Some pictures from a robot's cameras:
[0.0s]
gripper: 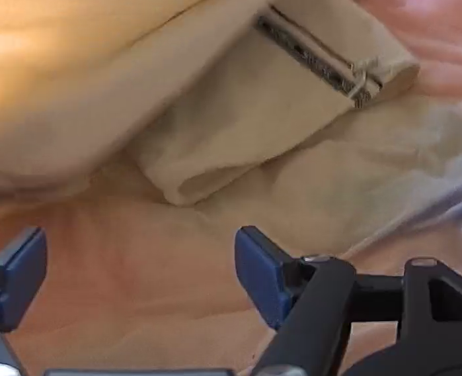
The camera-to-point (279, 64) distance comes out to 16.6 inches.
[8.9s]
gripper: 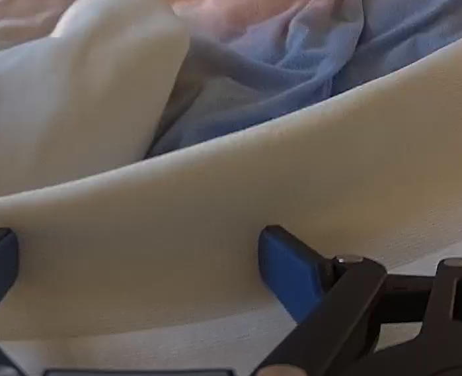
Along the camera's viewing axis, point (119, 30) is 8.9 inches out.
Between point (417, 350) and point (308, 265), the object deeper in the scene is point (308, 265).
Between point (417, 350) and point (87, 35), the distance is 8.1 inches.
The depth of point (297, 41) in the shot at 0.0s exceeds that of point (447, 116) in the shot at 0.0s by 3.2 inches.
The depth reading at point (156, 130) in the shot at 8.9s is 8.9 inches.
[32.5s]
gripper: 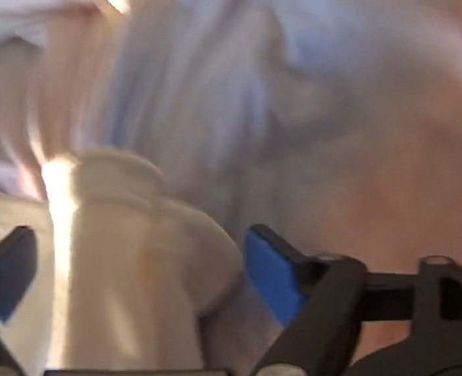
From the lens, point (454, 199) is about 6.4 inches away.
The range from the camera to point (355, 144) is 8.0 inches.
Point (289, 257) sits 4.3 inches from the camera.
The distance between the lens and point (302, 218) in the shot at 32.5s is 8.5 inches.
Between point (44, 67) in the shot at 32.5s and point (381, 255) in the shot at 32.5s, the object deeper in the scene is point (44, 67) in the shot at 32.5s.
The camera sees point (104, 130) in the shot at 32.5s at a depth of 13.7 inches.
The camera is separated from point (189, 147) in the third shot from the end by 14.5 inches.
